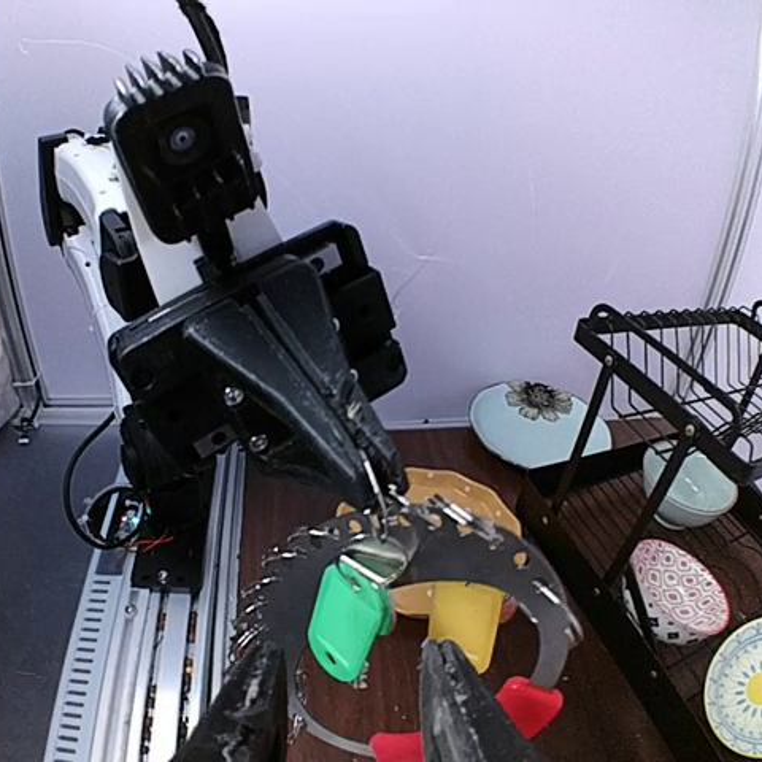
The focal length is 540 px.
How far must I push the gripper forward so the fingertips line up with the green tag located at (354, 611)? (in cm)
2.8 centimetres
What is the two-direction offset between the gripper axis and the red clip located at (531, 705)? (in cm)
5.1 centimetres to the right, 4.9 centimetres down
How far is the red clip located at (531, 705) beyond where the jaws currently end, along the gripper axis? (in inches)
0.7 inches
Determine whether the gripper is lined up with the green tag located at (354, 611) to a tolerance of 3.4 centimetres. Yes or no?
yes
